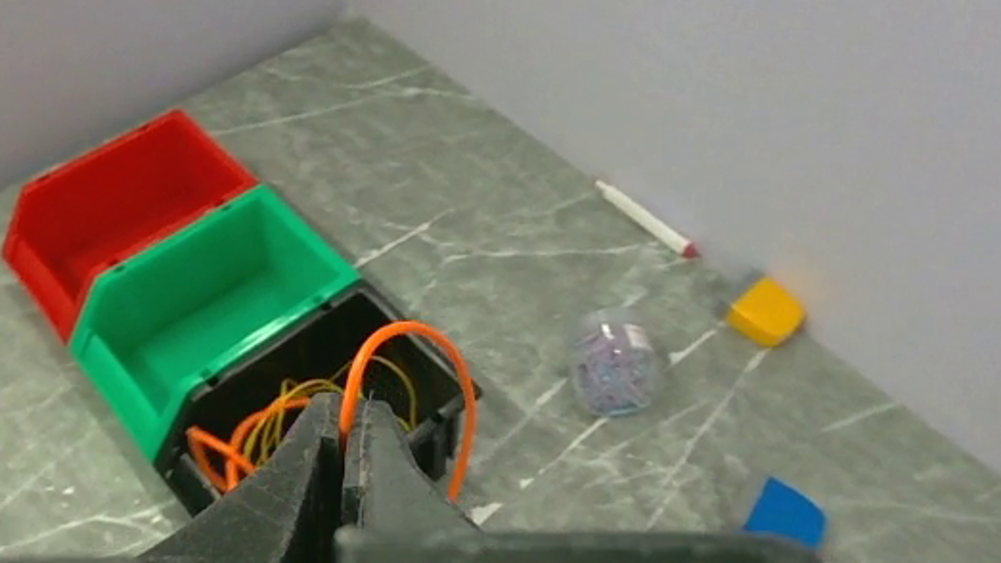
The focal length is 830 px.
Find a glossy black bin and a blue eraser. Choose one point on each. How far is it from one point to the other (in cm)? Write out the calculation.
Glossy black bin: pixel (318, 343), depth ≈ 56.0 cm
Blue eraser: pixel (774, 508), depth ≈ 51.9 cm
Offset in the image plane ≈ 30.7 cm
Depth offset = 56.0 − 51.9 = 4.1 cm
Total distance = √(offset in the image plane² + depth offset²) = √(30.7² + 4.1²) = 31.0 cm
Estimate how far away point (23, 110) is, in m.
0.73
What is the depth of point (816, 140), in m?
0.55
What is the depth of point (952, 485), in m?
0.55
